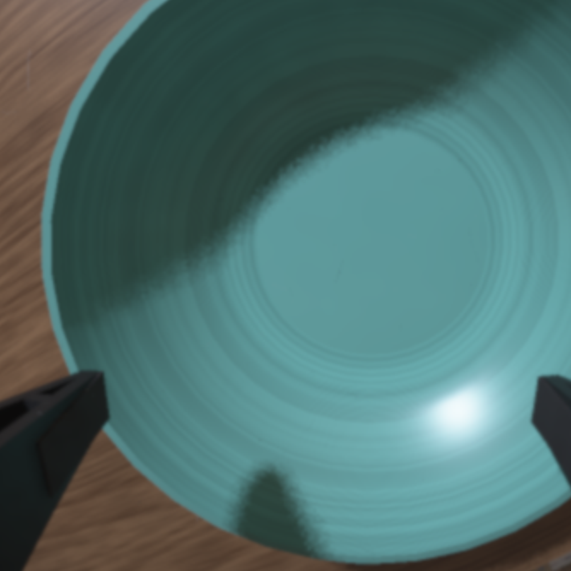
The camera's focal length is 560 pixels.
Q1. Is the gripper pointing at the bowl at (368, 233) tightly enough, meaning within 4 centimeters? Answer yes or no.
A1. yes

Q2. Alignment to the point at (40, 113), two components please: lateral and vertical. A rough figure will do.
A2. left: 10 centimeters, up: 7 centimeters

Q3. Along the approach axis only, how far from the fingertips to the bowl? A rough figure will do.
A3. about 7 centimeters

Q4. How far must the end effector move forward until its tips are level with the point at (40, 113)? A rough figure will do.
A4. about 8 centimeters

